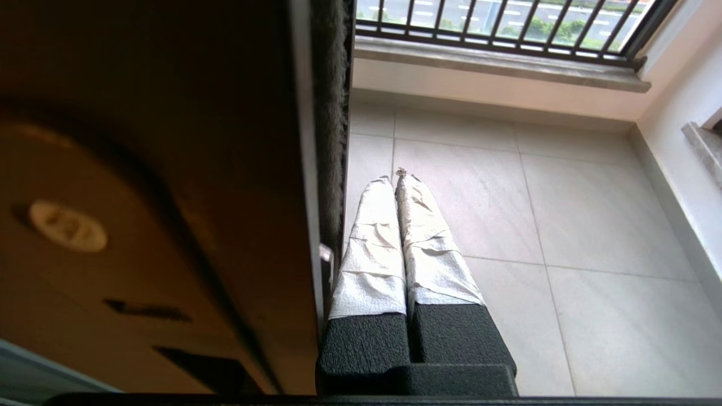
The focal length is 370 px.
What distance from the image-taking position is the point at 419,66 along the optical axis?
1676 millimetres

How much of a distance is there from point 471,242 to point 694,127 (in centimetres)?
106.0

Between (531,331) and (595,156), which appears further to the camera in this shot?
(595,156)

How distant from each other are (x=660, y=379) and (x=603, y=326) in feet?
0.686

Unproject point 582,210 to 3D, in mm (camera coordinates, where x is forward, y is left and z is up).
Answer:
(1559, -960, 2)

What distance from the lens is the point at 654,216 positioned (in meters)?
1.570

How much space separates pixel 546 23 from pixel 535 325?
1300mm

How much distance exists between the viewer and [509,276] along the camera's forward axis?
1.338 metres

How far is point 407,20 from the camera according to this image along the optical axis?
161.9cm

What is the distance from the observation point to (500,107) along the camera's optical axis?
1.827 meters

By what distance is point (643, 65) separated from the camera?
5.501 ft

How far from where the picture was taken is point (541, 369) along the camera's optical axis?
1.151m

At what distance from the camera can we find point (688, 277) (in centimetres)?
139.6

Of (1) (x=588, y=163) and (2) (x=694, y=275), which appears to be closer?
(2) (x=694, y=275)

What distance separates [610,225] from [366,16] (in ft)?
4.549

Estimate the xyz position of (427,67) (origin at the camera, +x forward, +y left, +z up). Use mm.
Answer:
(1678, -313, 659)

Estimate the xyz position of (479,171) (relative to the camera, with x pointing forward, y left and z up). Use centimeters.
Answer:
(164.3, -54.1, 17.6)

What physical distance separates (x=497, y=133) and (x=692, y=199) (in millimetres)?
825

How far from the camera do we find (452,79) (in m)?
1.718

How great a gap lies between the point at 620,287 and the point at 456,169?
77.3cm
